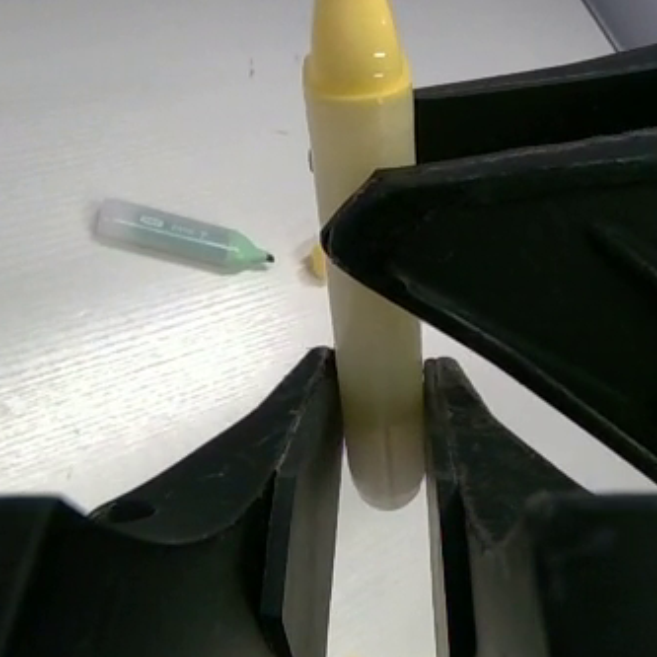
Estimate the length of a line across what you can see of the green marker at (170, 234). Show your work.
Actual size ≈ 10.3 cm
Opposite edges: (99, 217), (274, 260)
Size in the image = √((274 - 99)² + (260 - 217)²) = 180 px
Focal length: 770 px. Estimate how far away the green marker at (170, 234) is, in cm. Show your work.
Distance = focal length · actual size / size in the image = 770 · 10.3 / 180 = 44.1 cm
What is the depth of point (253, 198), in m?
0.499
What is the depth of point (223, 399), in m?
0.426
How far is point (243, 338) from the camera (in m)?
0.449
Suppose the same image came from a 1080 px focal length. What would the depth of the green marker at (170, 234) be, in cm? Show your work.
Distance = focal length · actual size / size in the image = 1080 · 10.3 / 180 = 61.8 cm
